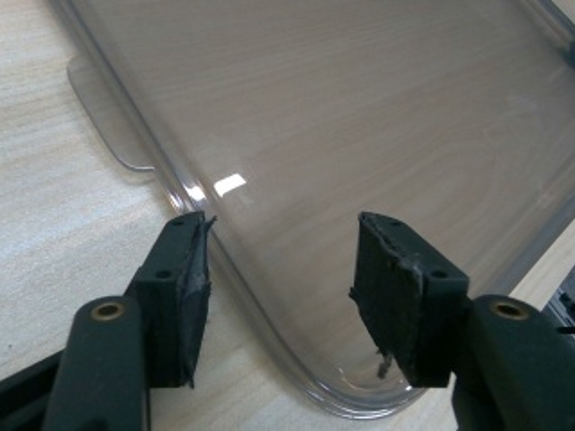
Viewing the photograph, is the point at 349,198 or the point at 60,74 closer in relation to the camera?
the point at 60,74

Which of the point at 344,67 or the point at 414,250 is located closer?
the point at 414,250

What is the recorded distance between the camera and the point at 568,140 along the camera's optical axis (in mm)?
240

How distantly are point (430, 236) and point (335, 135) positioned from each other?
0.054 metres

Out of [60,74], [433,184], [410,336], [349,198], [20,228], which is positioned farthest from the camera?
[433,184]

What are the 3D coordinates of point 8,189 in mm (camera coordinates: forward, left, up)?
(97, 74, 7)

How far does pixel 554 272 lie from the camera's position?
7.27 inches

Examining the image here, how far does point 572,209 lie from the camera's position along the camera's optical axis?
0.212m

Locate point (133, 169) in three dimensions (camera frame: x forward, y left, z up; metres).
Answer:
(0.114, 0.047, 0.014)

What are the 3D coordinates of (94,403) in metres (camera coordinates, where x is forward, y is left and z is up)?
(0.046, 0.024, -0.023)

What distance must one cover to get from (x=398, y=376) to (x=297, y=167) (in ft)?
0.246

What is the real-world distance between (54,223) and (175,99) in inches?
2.28

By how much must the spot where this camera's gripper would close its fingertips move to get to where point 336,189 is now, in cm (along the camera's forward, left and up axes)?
(2.7, -1.8, 1.7)

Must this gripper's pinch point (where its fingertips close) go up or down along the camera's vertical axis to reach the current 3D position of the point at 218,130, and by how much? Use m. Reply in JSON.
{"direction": "up", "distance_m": 0.037}

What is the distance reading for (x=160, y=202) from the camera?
0.114 metres

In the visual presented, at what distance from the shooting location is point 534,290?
17.4 centimetres

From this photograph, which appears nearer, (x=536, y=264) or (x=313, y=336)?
(x=313, y=336)

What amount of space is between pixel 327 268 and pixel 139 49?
0.324 feet

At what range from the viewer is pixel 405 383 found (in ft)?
0.366

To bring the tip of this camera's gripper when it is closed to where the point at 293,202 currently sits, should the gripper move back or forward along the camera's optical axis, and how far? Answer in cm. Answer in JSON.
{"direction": "forward", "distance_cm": 2.0}

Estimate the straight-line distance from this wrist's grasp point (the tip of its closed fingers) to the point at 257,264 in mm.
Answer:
11

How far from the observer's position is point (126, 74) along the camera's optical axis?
0.126 m

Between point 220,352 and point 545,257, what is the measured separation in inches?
6.23

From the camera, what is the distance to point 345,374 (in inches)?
4.50

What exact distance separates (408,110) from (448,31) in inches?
3.21

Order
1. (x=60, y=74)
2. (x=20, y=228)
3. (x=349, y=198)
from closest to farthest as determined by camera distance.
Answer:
(x=20, y=228), (x=60, y=74), (x=349, y=198)

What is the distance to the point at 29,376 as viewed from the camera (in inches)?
2.24
